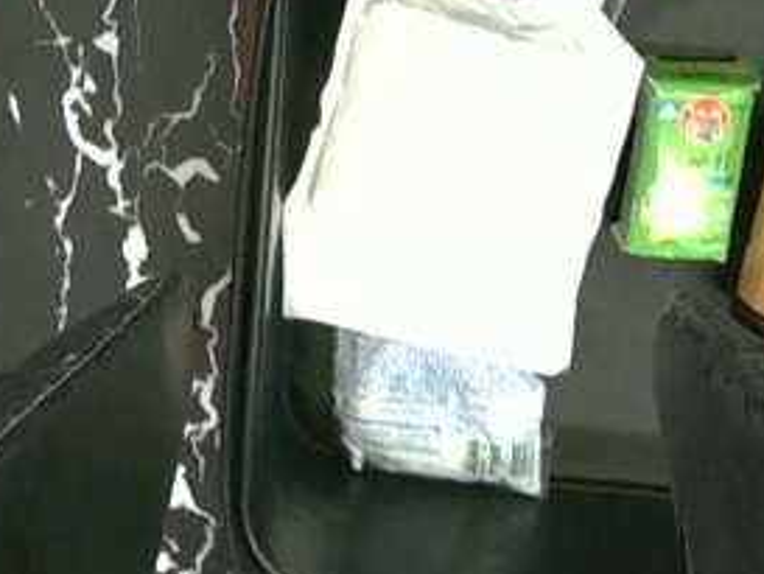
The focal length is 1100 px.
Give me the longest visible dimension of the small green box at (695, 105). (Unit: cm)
6.1

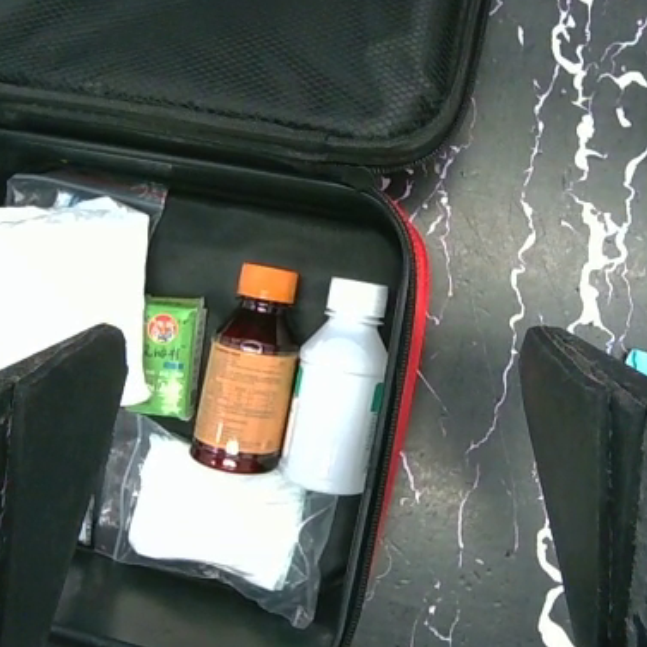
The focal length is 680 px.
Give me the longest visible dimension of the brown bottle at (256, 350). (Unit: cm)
9.8

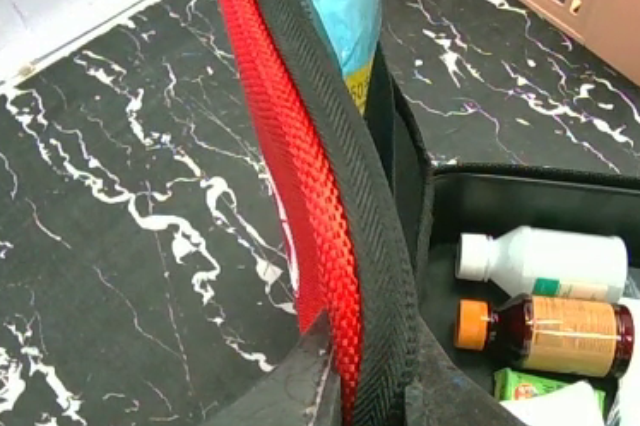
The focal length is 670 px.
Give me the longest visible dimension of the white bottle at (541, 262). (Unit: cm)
10.2

